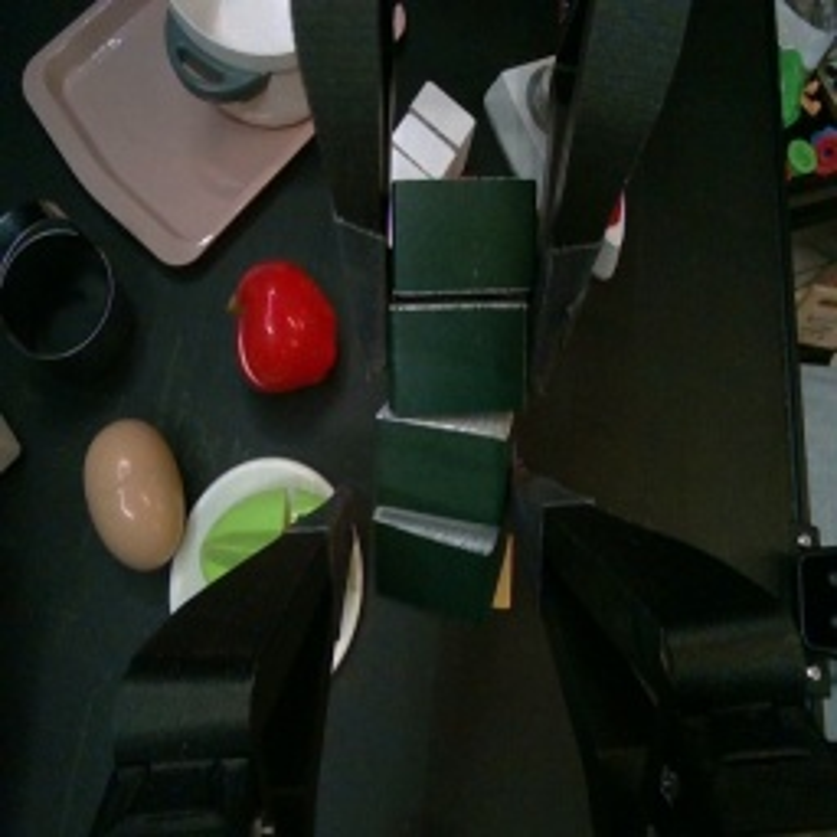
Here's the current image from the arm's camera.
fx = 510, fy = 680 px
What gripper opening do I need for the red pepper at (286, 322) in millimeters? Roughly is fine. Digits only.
52

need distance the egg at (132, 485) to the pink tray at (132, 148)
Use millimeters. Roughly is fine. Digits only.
178

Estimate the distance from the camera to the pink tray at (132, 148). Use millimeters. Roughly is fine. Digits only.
323

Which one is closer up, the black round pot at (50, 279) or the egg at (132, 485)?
egg

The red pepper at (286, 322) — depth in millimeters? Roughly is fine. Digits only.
268

